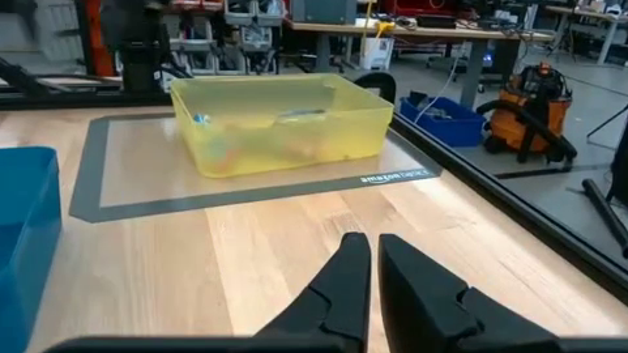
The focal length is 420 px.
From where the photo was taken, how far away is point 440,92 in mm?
3541

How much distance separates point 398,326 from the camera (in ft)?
0.276

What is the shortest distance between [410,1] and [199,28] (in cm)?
272.7

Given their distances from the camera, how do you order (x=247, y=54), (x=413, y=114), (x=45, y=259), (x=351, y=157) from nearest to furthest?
(x=45, y=259), (x=351, y=157), (x=247, y=54), (x=413, y=114)

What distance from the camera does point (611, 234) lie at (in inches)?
78.97

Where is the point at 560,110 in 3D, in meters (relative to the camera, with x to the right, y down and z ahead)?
(1.538, -0.410, 2.553)

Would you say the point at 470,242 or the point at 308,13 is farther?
the point at 308,13

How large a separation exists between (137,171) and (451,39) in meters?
2.626

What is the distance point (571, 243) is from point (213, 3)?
7.211 feet

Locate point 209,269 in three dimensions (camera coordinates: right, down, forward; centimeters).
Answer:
(-8.3, 7.5, 34.3)

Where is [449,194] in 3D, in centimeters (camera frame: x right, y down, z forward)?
(15.7, 2.0, 48.1)

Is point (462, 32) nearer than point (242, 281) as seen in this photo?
No

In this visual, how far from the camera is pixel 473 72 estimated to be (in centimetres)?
311.6

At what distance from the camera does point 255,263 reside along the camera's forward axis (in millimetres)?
353

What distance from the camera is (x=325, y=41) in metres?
2.516

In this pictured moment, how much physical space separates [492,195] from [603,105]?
13.492 ft

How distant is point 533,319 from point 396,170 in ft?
0.834

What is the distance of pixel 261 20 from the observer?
2.276m

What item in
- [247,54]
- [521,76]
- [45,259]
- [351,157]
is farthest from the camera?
[521,76]

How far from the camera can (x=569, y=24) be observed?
4.813m

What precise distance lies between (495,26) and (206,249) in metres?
3.180

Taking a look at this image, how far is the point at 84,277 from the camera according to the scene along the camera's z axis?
326 mm

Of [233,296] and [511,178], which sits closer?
[233,296]
